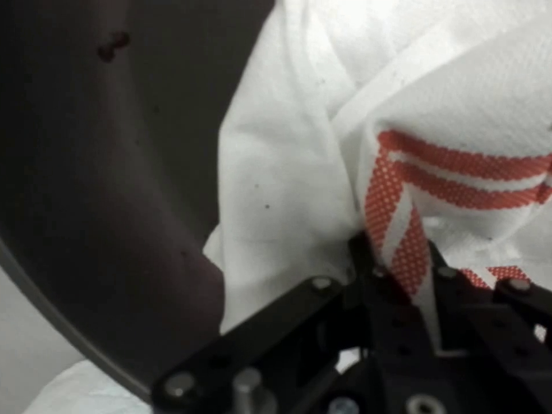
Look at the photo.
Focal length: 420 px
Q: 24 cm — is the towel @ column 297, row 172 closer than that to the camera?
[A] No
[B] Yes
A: [B] Yes
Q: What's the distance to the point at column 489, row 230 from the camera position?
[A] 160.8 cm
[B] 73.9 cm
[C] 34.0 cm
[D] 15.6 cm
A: [D] 15.6 cm
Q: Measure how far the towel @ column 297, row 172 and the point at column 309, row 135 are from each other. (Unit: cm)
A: 1.4 cm
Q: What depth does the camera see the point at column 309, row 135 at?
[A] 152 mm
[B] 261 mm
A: [A] 152 mm
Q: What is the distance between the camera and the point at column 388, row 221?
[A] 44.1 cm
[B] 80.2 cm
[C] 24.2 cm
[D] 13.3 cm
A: [D] 13.3 cm
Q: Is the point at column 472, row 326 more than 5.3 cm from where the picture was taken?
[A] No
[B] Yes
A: [B] Yes
